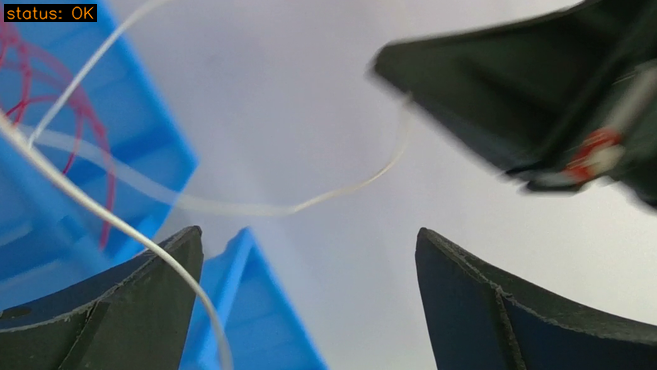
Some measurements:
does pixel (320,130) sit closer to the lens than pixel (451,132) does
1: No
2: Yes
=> 1
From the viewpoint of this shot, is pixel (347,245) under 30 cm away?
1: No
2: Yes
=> 1
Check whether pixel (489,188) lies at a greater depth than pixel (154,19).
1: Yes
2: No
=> 1
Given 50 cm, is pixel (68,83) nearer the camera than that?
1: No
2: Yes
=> 2
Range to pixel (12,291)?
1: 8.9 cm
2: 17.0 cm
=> 2
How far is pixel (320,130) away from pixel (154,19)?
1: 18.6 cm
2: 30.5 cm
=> 1
